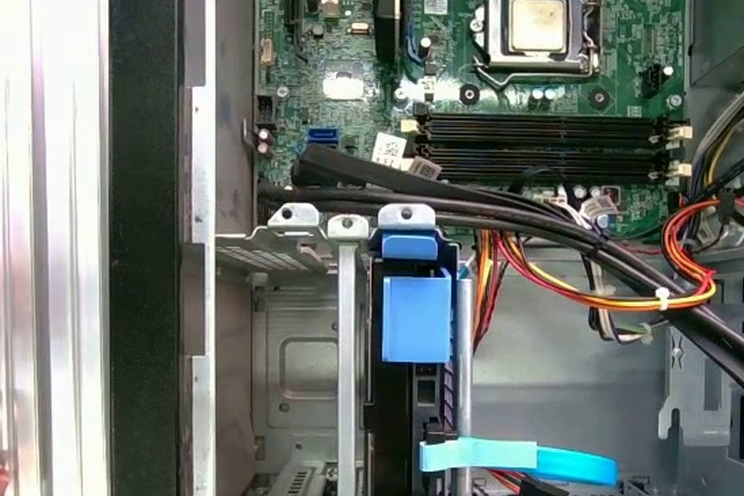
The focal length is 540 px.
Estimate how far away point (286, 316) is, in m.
0.316
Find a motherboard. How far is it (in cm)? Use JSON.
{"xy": [502, 86], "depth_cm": 30.3}
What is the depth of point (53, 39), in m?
0.312
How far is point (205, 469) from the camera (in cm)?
15.3
